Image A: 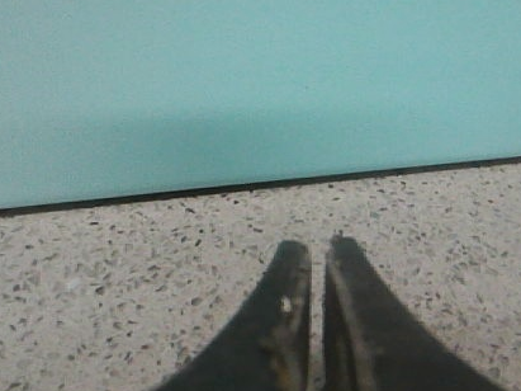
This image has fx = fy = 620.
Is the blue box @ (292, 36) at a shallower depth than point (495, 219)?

yes

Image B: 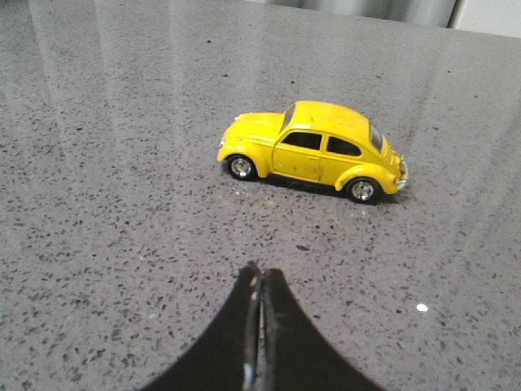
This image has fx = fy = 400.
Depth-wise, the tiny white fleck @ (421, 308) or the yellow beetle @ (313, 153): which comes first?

tiny white fleck

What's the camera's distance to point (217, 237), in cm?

19

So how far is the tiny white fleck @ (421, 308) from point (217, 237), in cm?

10

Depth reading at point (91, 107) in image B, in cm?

28

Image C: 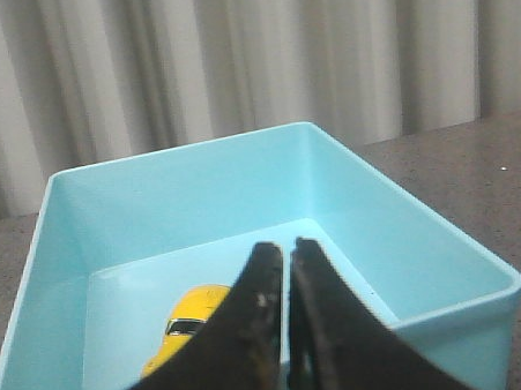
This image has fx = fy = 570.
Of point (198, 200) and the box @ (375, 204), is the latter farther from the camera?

no

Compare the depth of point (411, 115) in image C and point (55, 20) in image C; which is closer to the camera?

point (55, 20) in image C

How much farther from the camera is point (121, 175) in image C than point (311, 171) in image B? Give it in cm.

27

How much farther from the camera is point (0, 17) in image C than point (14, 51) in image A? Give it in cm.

45

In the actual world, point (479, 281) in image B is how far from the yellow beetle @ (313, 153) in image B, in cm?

10

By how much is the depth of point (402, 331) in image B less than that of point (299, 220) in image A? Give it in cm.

3

